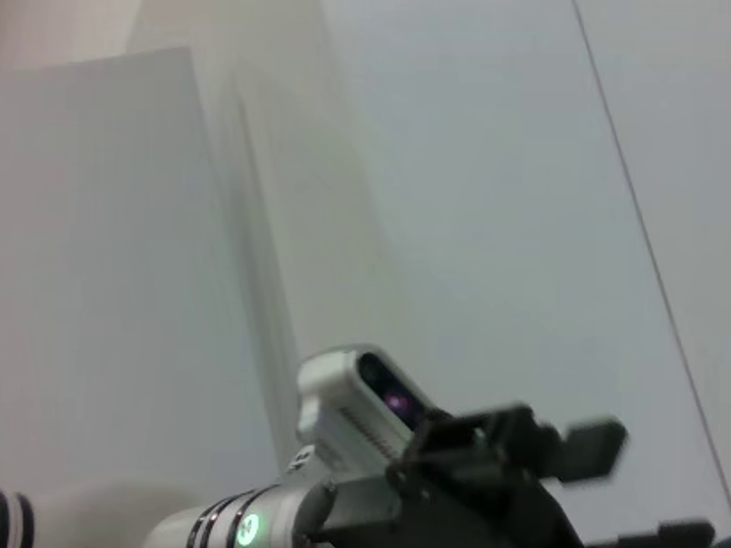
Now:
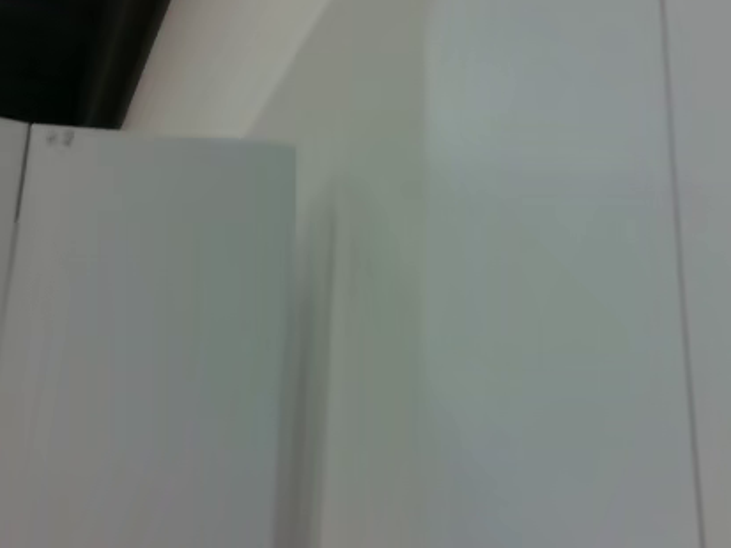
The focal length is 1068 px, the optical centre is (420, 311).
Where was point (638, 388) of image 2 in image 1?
[568, 165]
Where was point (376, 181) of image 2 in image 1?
[278, 57]
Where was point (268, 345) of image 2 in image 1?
[213, 236]
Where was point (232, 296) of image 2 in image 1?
[168, 199]
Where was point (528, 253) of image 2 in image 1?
[444, 81]
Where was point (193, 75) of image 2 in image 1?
[49, 4]
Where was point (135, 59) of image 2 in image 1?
out of view
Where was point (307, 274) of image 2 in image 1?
[230, 163]
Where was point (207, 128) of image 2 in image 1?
[81, 53]
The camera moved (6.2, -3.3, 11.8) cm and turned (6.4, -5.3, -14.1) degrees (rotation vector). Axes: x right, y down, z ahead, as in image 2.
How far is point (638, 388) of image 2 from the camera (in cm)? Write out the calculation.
Match in image 1: (568, 165)
Lens distortion: small
Without the rotation = (568, 165) rotated by (-6.4, 5.3, 14.1) degrees = (685, 335)
Disparity in y = 335 - 388 = -53 px
Pixels from centre = 335 - 311 = 24 px
Depth = (focal length * move down - pixels from centre * move ahead) / disparity = (1068 * (-3.3) - 24 * 11.8) / (-53) = (-3524.4 - 283.2) / (-53) = -3807.6 / (-53) = 71.8 cm
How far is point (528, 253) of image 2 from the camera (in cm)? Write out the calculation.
Match in image 1: (444, 81)
Lens distortion: small
Without the rotation = (444, 81) rotated by (-6.4, 5.3, 14.1) degrees = (582, 226)
Disparity in x = 582 - 528 = 54 px
Pixels from centre = 582 - 420 = 162 px
Depth = (focal length * move right - pixels from centre * move ahead) / disparity = (1068 * 6.2 - 162 * 11.8) / 54 = (6621.6 - 1911.6) / 54 = 4710 / 54 = 87.2 cm
